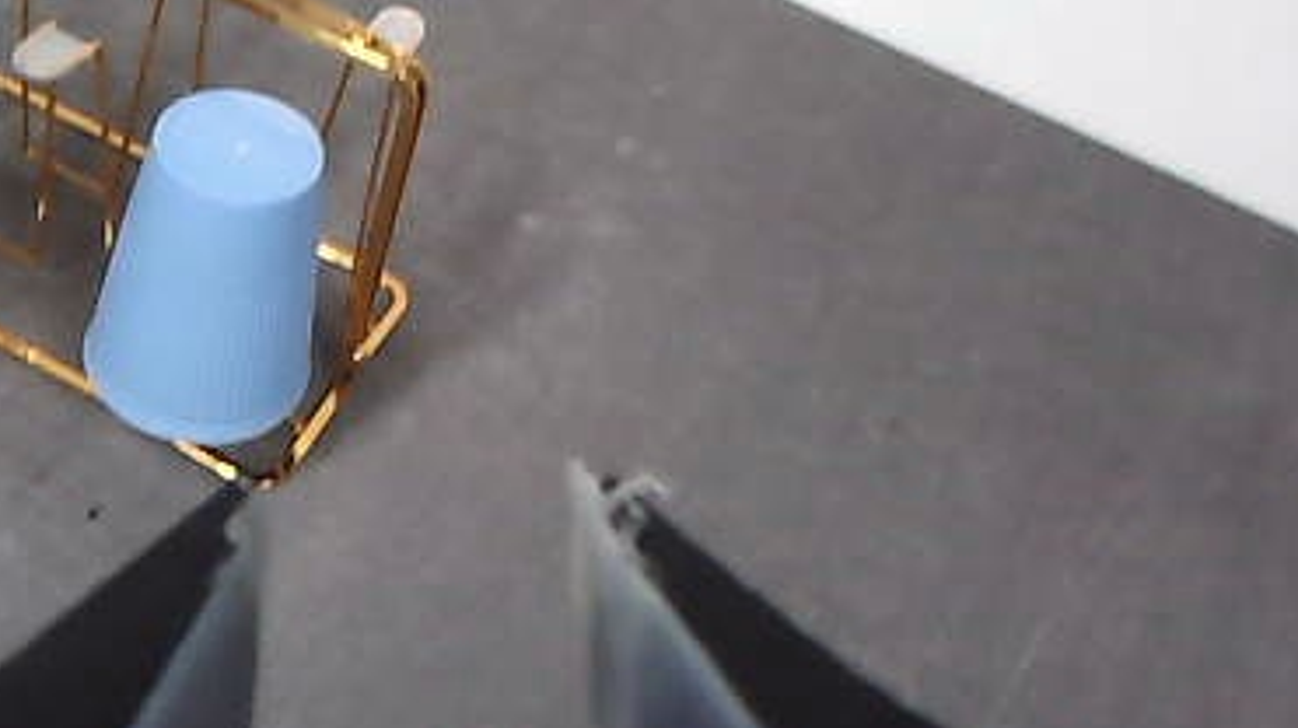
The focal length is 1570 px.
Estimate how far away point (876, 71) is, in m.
0.876
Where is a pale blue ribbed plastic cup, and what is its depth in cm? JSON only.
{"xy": [197, 341], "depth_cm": 52.1}
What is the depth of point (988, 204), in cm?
81.3
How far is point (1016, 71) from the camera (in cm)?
88.5
